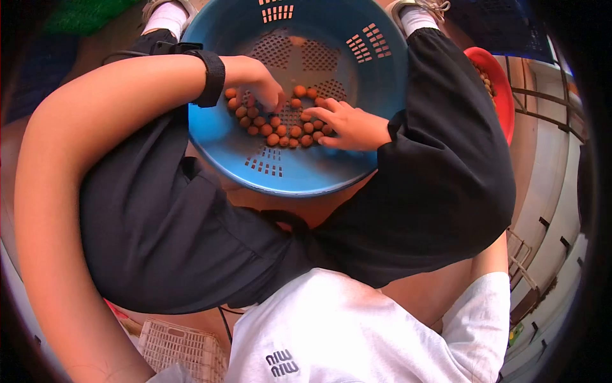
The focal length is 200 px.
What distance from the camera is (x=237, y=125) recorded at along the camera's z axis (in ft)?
1.140

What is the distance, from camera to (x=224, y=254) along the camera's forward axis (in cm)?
15.4

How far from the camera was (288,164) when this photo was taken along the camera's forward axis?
34.9 centimetres

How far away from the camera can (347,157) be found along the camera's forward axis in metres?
0.343

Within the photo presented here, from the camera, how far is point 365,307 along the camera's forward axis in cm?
20.0

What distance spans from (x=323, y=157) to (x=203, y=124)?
8.72 inches

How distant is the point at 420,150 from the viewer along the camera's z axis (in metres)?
0.131

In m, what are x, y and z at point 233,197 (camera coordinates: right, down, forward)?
(-0.136, 0.018, 0.431)

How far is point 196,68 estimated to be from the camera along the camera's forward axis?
0.128m

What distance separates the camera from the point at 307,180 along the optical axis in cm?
32.0

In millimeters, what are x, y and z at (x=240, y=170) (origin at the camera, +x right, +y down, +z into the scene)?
(-80, -30, 289)

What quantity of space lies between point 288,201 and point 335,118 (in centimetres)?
24.8

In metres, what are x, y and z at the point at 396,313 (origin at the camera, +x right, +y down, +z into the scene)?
(0.130, 0.156, 0.186)

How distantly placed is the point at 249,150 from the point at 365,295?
0.978 ft

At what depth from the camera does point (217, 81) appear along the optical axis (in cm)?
14.8
